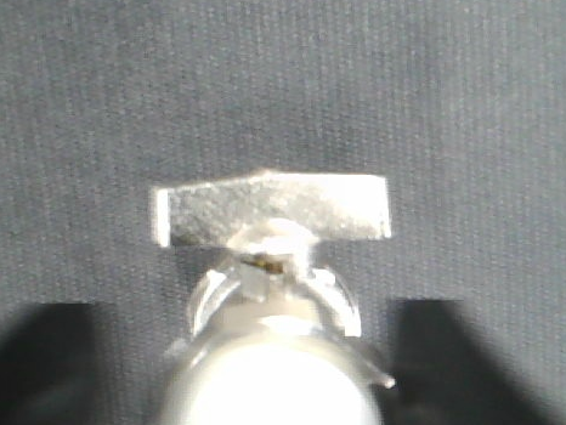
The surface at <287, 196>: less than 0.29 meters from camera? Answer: yes
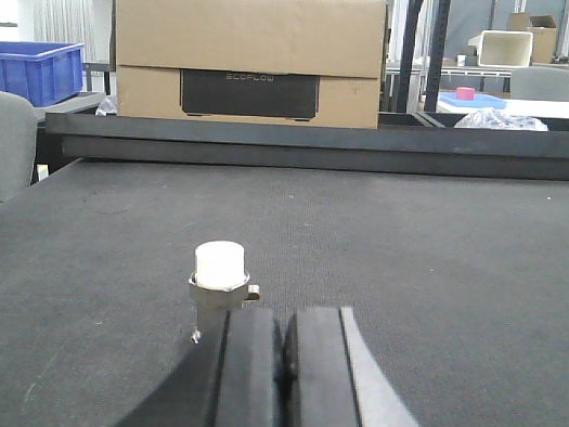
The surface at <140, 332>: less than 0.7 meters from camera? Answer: yes
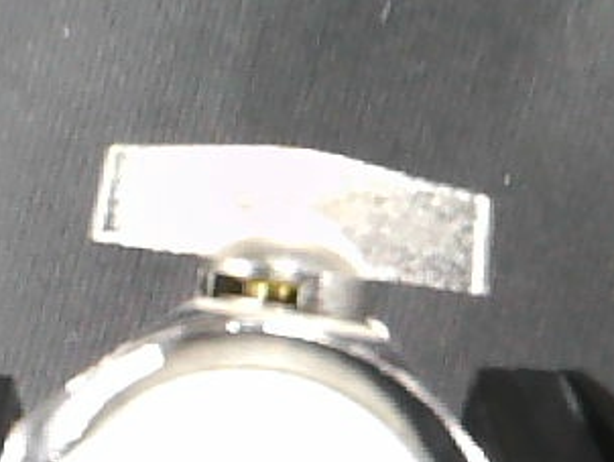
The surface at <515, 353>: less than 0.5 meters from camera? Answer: yes
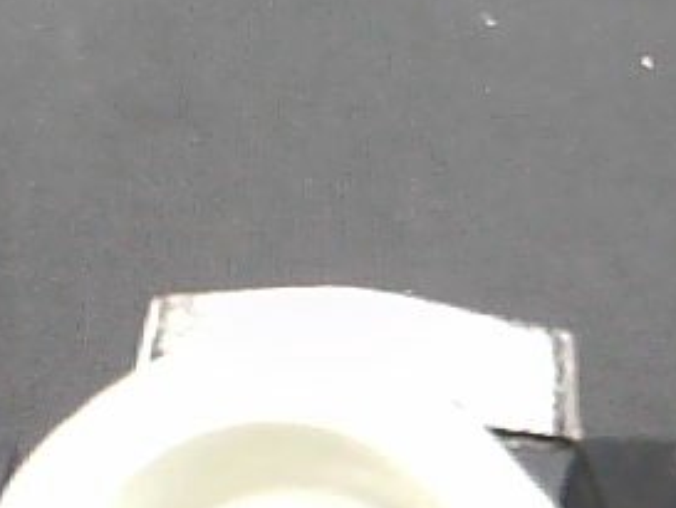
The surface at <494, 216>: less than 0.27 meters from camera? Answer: no
